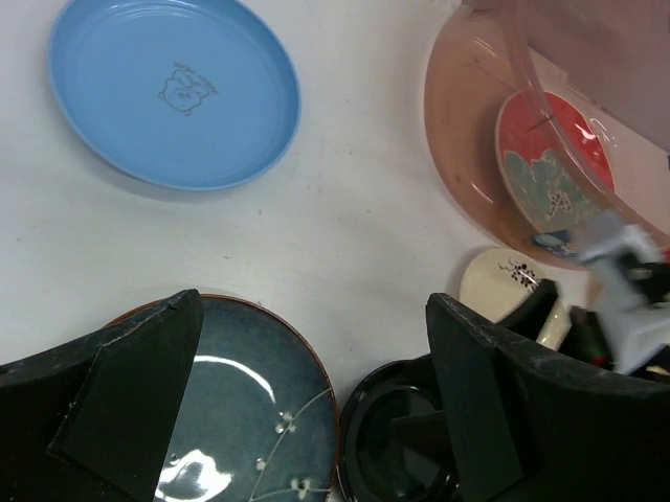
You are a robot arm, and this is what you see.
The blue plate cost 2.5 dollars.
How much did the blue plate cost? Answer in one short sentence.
The blue plate cost 2.5 dollars.
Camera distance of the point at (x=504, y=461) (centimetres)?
8.4
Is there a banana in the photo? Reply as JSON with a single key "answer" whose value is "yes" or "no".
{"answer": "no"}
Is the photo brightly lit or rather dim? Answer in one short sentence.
The photo is rather dim.
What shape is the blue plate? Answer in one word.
Round
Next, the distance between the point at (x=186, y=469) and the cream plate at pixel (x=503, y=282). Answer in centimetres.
36.9
